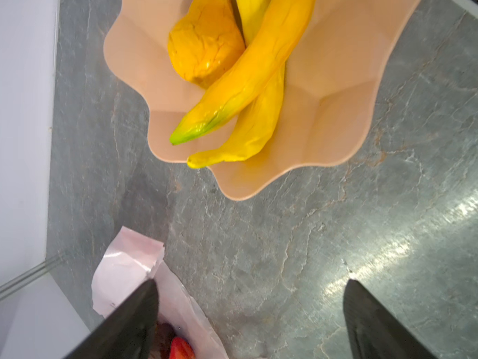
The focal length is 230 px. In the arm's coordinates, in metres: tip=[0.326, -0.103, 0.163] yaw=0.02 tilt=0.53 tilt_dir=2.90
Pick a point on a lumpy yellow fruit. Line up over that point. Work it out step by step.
Lumpy yellow fruit: at (205, 41)
Where the gripper would land: (328, 167)
Offset right in the image ~ -0.088 m
Offset up in the image ~ 0.100 m
Image right, in the arm's axes = (cos(yaw), sin(yaw)) = (cos(0.02), sin(0.02)) = (1.000, 0.020)
Image up, in the arm's axes = (-sin(yaw), cos(yaw)) = (-0.020, 1.000)
Move = offset right * image right + offset up * image up = -0.088 * (1.000, 0.020) + 0.100 * (-0.020, 1.000) = (-0.090, 0.098) m
New position = tip + move = (0.326, -0.103) + (-0.090, 0.098) = (0.236, -0.005) m
Distance to move = sqrt((-0.090)**2 + 0.098**2) = 0.133 m
Lined up already (within 0.02 m)? 0.133 >= 0.02, so no
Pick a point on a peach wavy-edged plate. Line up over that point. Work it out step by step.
Peach wavy-edged plate: at (363, 67)
Where the gripper would land: (328, 167)
Offset right in the image ~ 0.023 m
Offset up in the image ~ 0.082 m
Image right, in the arm's axes = (cos(yaw), sin(yaw)) = (cos(0.02), sin(0.02)) = (1.000, 0.020)
Image up, in the arm's axes = (-sin(yaw), cos(yaw)) = (-0.020, 1.000)
Move = offset right * image right + offset up * image up = 0.023 * (1.000, 0.020) + 0.082 * (-0.020, 1.000) = (0.021, 0.082) m
New position = tip + move = (0.326, -0.103) + (0.021, 0.082) = (0.347, -0.021) m
Distance to move = sqrt(0.021**2 + 0.082**2) = 0.085 m
Lined up already (within 0.02 m)? 0.085 >= 0.02, so no
